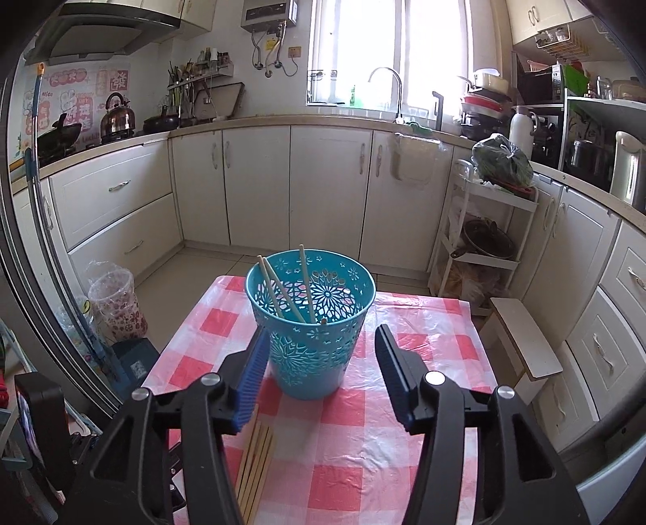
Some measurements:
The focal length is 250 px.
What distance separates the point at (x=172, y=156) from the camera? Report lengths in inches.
44.4
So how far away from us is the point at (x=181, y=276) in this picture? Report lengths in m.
1.218
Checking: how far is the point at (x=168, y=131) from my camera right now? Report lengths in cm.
112.6
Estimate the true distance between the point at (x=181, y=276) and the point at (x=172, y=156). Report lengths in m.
0.698
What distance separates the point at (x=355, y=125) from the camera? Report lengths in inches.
36.8
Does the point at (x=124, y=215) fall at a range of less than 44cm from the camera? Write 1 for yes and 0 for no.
0
